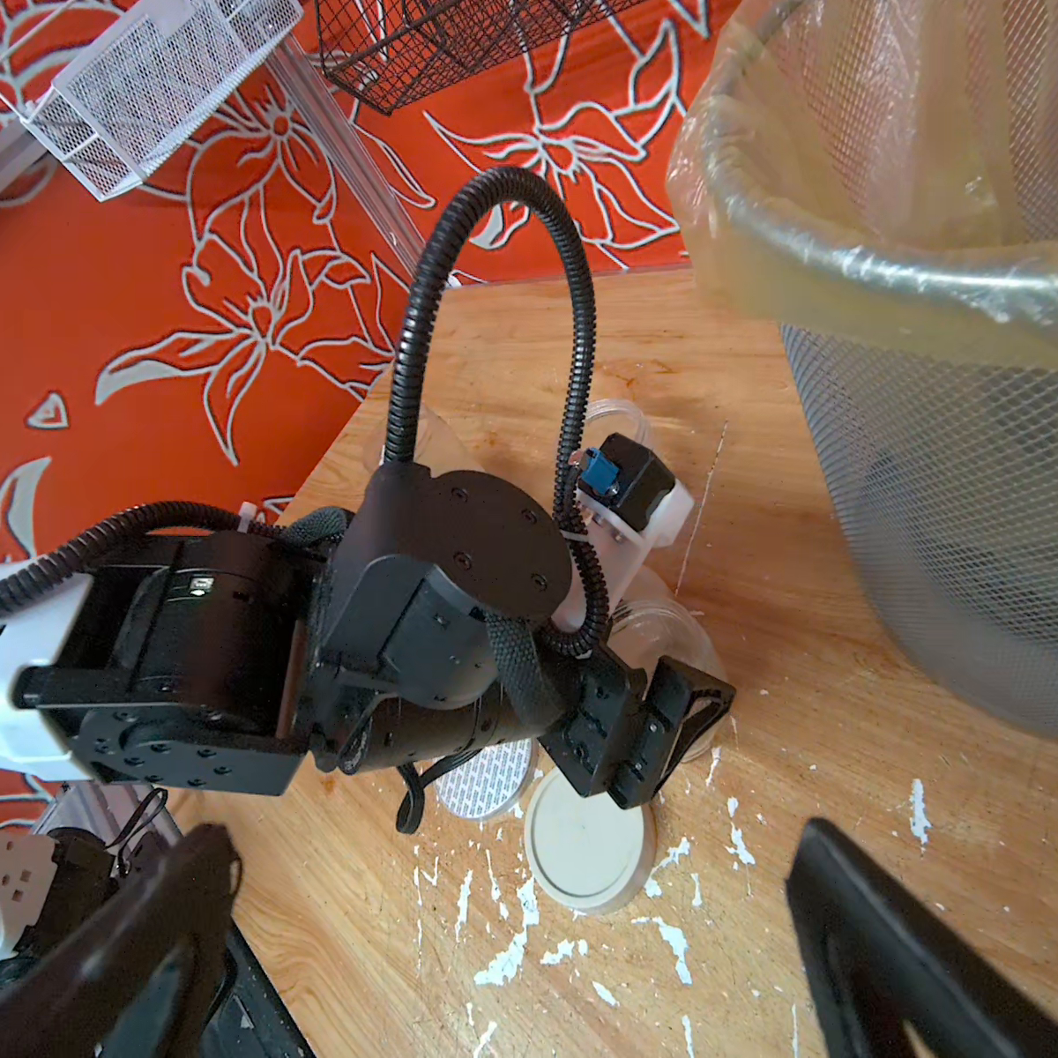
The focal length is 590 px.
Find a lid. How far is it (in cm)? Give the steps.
Location: (586, 839)
Opposite edges: (524, 822), (647, 874)
Size in pixels = √((647 - 524)² + (874 - 822)²) = 134 px
Real size ≈ 8.7 cm
Distance from the camera = focal length · real size / size in pixels = 590 · 8.7 / 134 = 38.3 cm
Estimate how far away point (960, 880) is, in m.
0.281
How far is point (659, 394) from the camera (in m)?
0.565
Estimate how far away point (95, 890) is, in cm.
46.0
